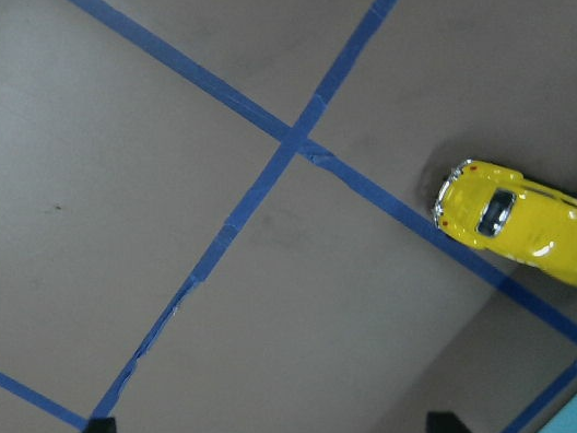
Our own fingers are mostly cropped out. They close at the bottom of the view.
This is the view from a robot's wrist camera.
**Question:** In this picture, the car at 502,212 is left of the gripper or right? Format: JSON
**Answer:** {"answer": "right"}

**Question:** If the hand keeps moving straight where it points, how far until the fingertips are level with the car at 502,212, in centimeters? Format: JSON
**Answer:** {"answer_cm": 11.6}

